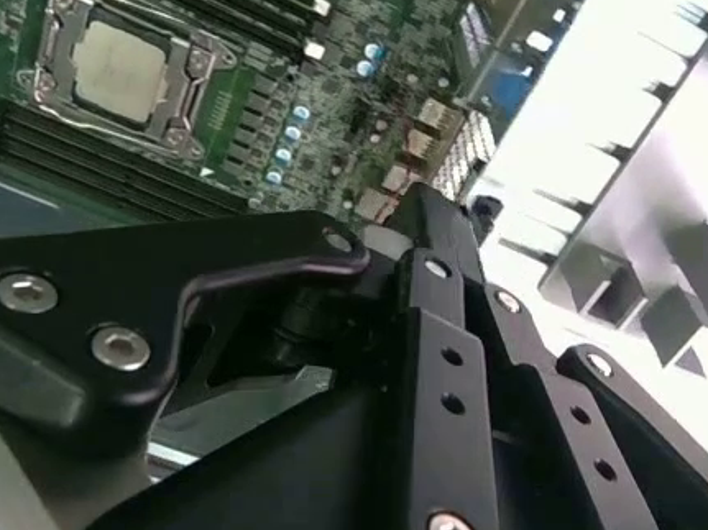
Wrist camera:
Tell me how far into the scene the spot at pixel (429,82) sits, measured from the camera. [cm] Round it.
33 cm
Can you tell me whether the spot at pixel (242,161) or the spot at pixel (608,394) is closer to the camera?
The spot at pixel (608,394)
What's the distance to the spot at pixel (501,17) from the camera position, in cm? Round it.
22 cm
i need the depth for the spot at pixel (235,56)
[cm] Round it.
33 cm
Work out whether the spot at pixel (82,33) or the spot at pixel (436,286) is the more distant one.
The spot at pixel (82,33)
